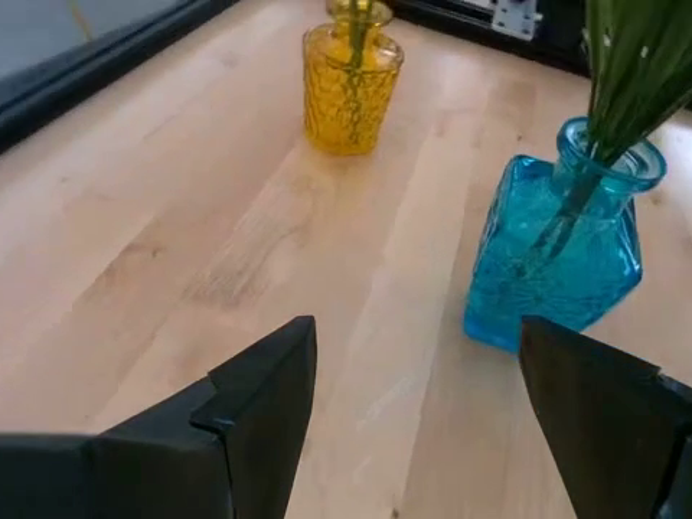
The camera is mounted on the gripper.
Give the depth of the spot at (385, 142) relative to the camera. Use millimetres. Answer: 397 mm
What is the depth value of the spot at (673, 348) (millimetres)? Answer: 289 mm
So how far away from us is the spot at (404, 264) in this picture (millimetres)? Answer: 306 mm
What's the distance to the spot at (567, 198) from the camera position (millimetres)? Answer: 204 mm
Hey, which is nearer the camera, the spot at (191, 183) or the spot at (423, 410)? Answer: the spot at (423, 410)
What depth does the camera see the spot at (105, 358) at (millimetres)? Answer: 236 mm
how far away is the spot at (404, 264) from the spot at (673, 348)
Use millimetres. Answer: 184 mm
